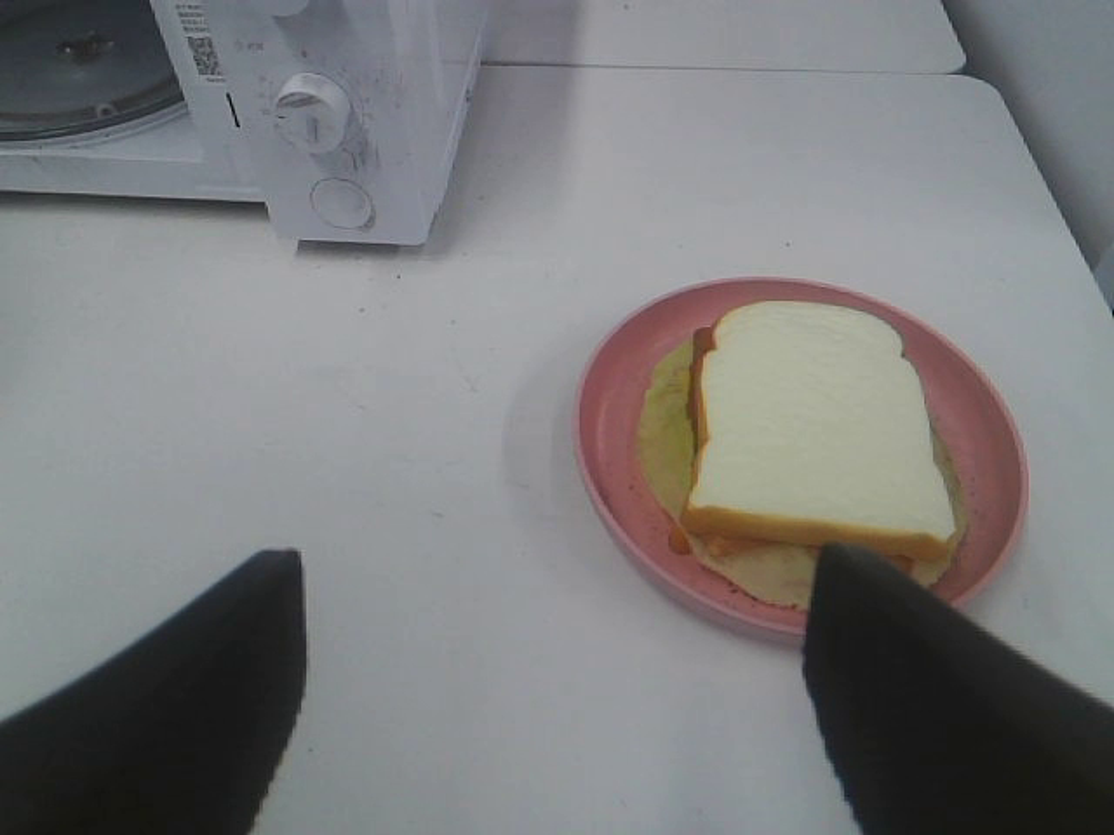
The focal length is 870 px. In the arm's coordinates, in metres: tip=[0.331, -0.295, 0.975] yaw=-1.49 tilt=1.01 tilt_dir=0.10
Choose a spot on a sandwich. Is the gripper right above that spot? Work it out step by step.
Sandwich: at (815, 428)
Going straight down, the gripper lands: below the image
Error right in the image ≈ 0.119 m
Error up in the image ≈ 0.174 m
Image right, in the arm's axes = (cos(yaw), sin(yaw)) = (cos(-1.49), sin(-1.49)) = (0.081, -0.997)
Image up, in the arm's axes = (-sin(yaw), cos(yaw)) = (0.997, 0.081)
Move = error right · image right + error up · image up = 0.119 · (0.081, -0.997) + 0.174 · (0.997, 0.081) = (0.183, -0.105) m
New position = tip + move = (0.331, -0.295) + (0.183, -0.105) = (0.514, -0.400) m
Distance to move = √(0.183² + (-0.105)²) = 0.211 m
Lined up (within 0.02 m)? 0.211 ≥ 0.02, so no
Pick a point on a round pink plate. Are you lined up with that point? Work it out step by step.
Round pink plate: at (611, 435)
Going straight down, the gripper lands: below the image
Error right in the image ≈ 0.030 m
Error up in the image ≈ 0.198 m
Image right, in the arm's axes = (cos(yaw), sin(yaw)) = (cos(-1.49), sin(-1.49)) = (0.081, -0.997)
Image up, in the arm's axes = (-sin(yaw), cos(yaw)) = (0.997, 0.081)
Move = error right · image right + error up · image up = 0.030 · (0.081, -0.997) + 0.198 · (0.997, 0.081) = (0.200, -0.014) m
New position = tip + move = (0.331, -0.295) + (0.200, -0.014) = (0.531, -0.309) m
Distance to move = √(0.200² + (-0.014)²) = 0.200 m
Lined up (within 0.02 m)? 0.200 ≥ 0.02, so no
